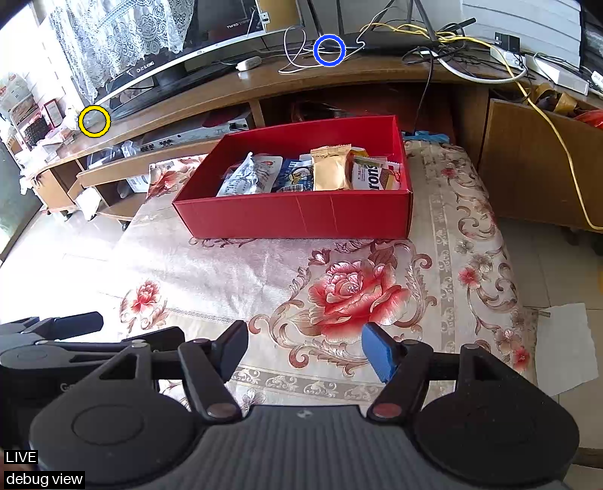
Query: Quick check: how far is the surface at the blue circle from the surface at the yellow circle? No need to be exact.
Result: 95 centimeters or so.
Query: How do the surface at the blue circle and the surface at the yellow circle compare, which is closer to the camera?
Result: The closer one is the surface at the blue circle.
